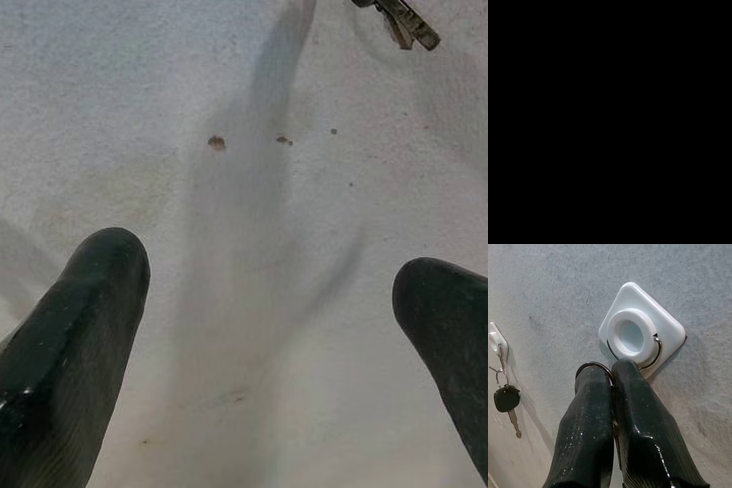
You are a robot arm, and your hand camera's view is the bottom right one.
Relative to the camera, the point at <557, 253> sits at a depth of 5.0 inches.
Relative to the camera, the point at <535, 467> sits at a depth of 14.3 inches.
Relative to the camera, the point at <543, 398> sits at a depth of 9.0 inches.
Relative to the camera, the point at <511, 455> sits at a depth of 18.8 inches.
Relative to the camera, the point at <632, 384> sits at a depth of 3.4 inches.
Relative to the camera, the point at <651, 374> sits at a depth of 4.4 inches.
